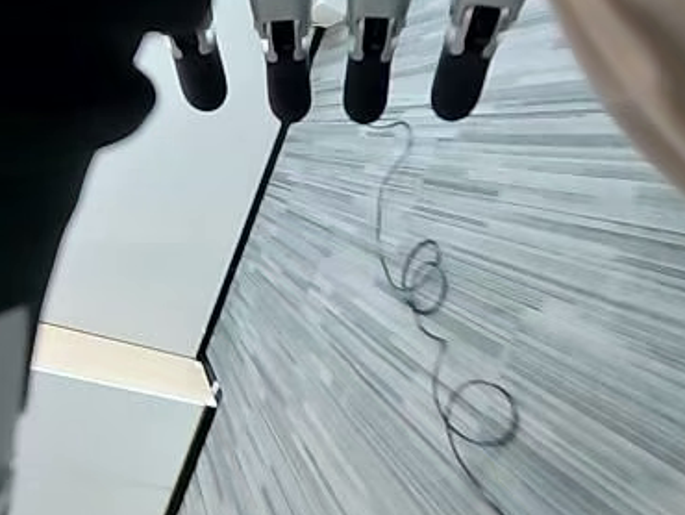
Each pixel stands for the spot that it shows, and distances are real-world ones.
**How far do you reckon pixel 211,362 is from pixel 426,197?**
101.4 centimetres

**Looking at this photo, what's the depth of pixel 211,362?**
182.1 centimetres

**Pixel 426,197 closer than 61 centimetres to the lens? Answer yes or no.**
no

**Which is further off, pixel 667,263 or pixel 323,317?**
pixel 323,317

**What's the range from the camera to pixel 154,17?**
6.4 centimetres

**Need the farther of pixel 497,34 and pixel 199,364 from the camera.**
pixel 199,364

